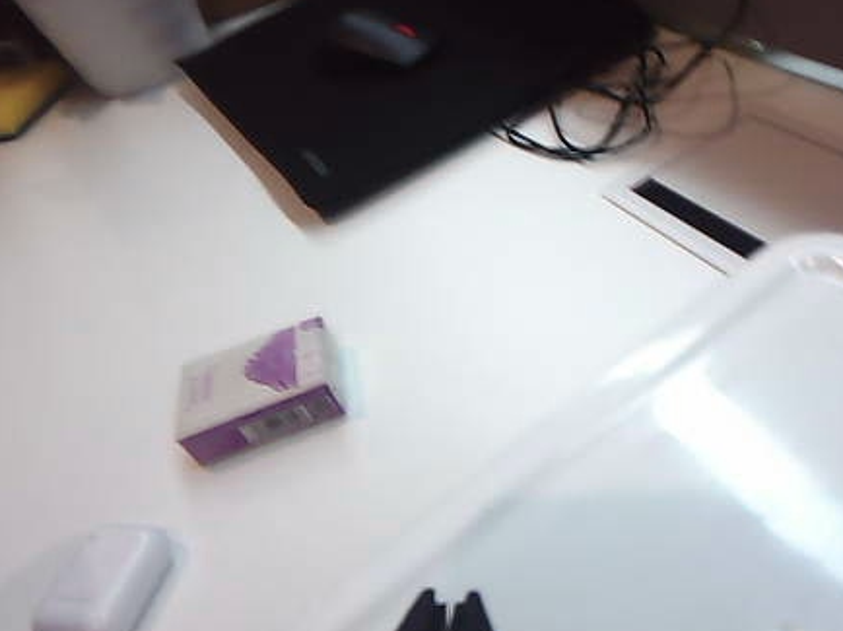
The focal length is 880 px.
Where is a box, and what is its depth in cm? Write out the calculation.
Location: (259, 393)
Edges: (178, 421), (335, 364)
Apparent size = √((335 − 178)² + (421 − 364)²) = 167 px
Physical size ≈ 7.8 cm
Depth = focal length × physical size ÷ apparent size = 880 × 7.8 ÷ 167 = 41.1 cm
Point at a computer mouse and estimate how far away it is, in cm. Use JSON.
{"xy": [362, 33], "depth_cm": 68.5}
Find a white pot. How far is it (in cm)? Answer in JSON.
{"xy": [111, 4], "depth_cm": 78.4}
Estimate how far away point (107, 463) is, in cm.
45.7
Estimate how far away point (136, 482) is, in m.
0.44
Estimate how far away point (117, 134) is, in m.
0.78
